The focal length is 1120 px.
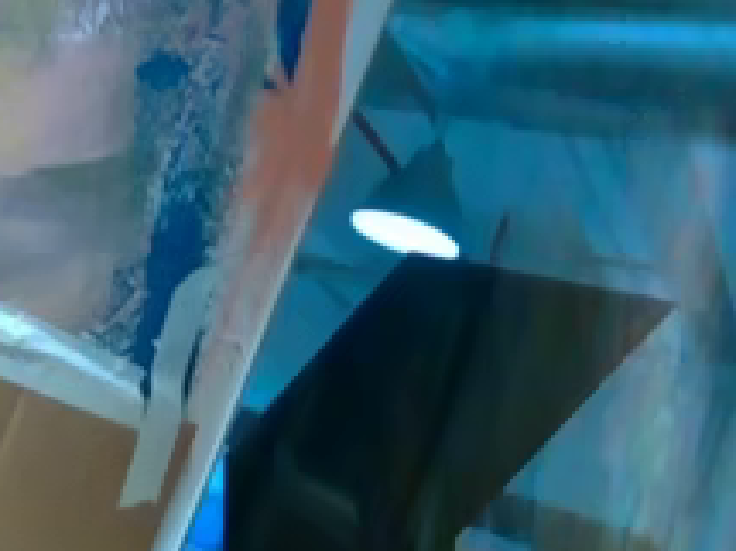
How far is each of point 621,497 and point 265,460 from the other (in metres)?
0.271

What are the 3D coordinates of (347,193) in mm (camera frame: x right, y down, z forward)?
(-21, -69, 981)

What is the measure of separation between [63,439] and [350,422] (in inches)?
9.94

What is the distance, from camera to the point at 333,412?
0.916m

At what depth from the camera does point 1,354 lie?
67.5cm

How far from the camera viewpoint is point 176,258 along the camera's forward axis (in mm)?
826

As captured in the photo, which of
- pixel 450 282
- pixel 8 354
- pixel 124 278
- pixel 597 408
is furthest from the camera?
pixel 450 282

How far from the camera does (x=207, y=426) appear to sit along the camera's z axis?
90.9 cm

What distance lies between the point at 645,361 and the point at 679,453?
7.0 cm

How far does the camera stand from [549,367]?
87.4 centimetres

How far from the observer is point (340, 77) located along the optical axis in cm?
98.0

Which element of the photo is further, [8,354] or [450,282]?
[450,282]

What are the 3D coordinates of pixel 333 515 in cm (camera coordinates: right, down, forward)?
(-2.8, 18.9, 88.6)

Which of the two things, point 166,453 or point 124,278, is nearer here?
point 124,278

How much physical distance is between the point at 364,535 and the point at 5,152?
0.413 meters

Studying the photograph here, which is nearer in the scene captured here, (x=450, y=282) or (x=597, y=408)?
(x=597, y=408)

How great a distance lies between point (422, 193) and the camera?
95.8 cm

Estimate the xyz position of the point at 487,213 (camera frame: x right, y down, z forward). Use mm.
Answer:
(88, -47, 932)

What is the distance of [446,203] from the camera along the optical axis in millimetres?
947

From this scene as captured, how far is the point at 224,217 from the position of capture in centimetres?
87.1

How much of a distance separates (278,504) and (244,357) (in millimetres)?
126

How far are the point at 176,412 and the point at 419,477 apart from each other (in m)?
0.192

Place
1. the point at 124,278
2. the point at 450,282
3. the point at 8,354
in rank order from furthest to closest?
the point at 450,282 > the point at 124,278 > the point at 8,354
